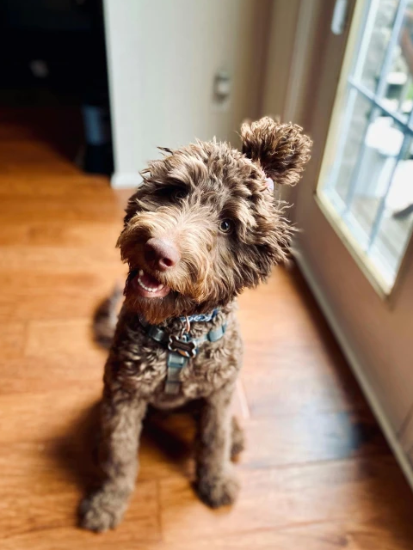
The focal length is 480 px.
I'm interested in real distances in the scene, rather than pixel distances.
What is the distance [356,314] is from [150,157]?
4.32 ft

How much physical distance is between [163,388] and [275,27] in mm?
1631

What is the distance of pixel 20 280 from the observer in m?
1.75

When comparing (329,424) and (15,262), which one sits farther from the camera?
(15,262)

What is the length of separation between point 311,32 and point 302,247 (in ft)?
2.48

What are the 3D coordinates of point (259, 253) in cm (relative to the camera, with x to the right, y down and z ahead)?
(9, -3, 78)

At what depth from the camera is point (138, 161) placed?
233cm

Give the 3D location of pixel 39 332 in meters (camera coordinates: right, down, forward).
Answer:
(-0.53, 0.18, 1.54)

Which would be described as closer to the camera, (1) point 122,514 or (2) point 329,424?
(1) point 122,514

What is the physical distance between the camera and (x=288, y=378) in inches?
57.2

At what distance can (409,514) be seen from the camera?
1.15m

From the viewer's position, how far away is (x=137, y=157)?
232 centimetres

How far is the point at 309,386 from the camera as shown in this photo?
1435 millimetres

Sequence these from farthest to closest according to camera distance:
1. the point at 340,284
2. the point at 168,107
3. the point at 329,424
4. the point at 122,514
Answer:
1. the point at 168,107
2. the point at 340,284
3. the point at 329,424
4. the point at 122,514

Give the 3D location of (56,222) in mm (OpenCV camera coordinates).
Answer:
(-638, -224, 2077)

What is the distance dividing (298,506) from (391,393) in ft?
1.33

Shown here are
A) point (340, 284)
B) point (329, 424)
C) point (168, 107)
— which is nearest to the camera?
point (329, 424)

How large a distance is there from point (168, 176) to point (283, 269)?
1.21 m

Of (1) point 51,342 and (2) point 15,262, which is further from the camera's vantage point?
(2) point 15,262

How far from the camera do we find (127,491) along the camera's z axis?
1108 mm

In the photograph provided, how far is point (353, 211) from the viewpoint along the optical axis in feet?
5.29

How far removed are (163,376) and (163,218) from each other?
0.35 meters

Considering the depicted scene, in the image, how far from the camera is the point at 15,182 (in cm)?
235
